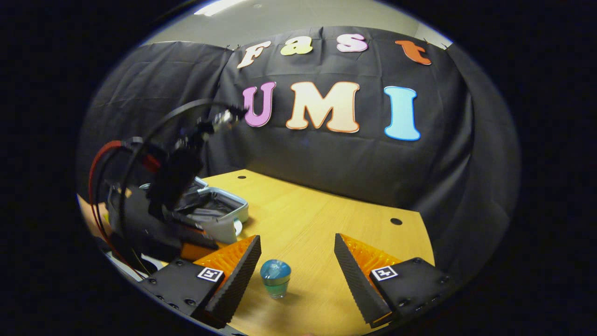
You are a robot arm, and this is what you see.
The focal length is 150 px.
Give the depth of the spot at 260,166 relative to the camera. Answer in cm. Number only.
88.9
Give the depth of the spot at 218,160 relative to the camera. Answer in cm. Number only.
102.6
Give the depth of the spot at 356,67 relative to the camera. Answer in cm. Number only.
55.9
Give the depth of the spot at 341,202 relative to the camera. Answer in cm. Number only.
65.1
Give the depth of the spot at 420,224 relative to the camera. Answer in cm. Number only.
44.3
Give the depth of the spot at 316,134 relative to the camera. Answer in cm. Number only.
70.7
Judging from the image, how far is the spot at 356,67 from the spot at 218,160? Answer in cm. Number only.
115.7
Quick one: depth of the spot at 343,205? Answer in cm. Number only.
62.8
